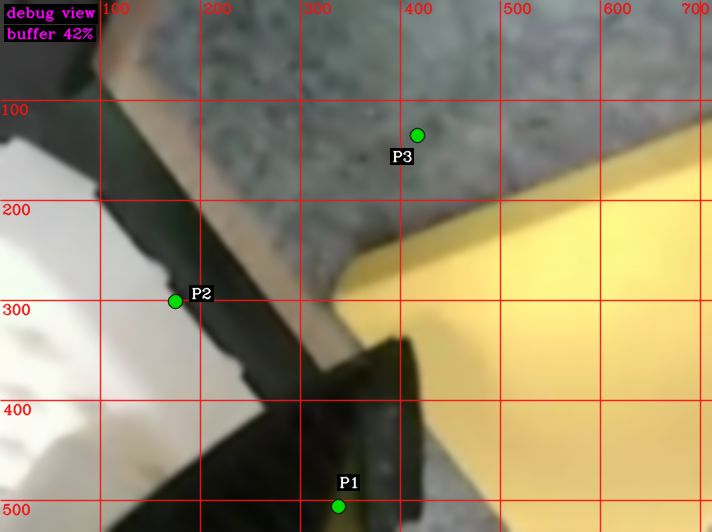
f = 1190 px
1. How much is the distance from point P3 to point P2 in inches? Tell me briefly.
Roughly 1.6 inches.
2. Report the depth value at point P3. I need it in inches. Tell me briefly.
5.3 inches from the camera.
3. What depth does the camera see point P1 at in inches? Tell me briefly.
About 4.3 inches.
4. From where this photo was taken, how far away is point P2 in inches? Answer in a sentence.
Point P2 sits about 6.1 inches away.
